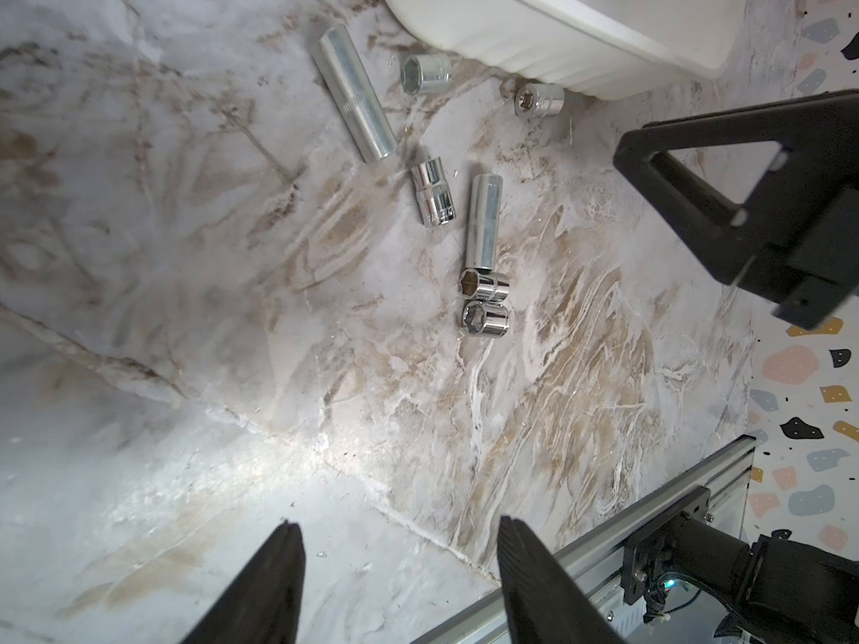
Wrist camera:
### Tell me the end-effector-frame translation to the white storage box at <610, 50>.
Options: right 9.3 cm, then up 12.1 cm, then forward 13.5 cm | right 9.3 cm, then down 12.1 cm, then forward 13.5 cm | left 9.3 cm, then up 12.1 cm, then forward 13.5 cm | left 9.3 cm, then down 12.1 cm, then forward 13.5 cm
right 9.3 cm, then up 12.1 cm, then forward 13.5 cm

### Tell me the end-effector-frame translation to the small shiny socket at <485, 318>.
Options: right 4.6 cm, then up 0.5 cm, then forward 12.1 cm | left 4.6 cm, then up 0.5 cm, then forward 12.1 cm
right 4.6 cm, then up 0.5 cm, then forward 12.1 cm

